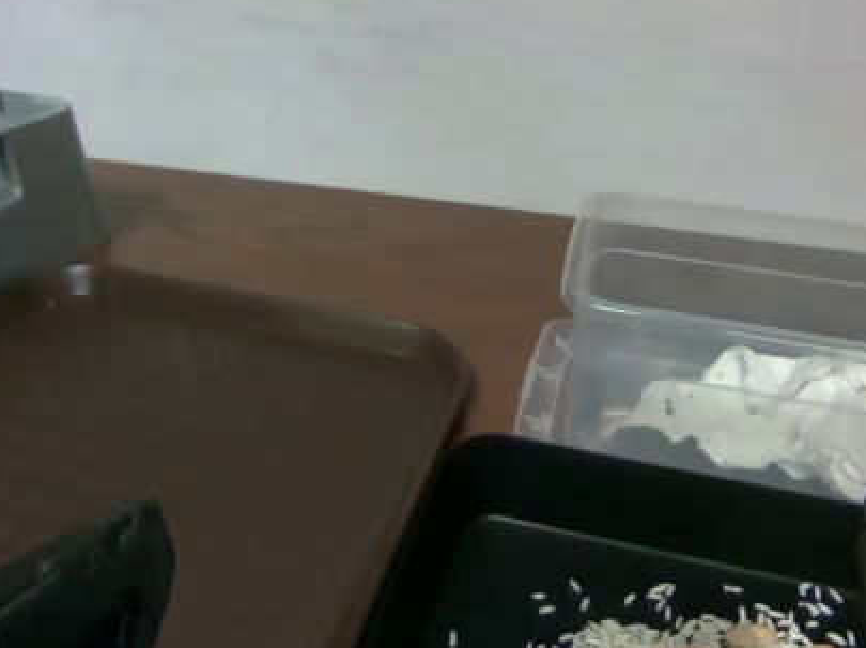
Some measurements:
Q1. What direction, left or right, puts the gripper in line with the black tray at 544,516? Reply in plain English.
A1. From what I can see, right.

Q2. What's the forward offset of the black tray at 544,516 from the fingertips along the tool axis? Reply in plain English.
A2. 17.1 centimetres more.

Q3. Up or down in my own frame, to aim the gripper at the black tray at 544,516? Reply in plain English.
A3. Shift down.

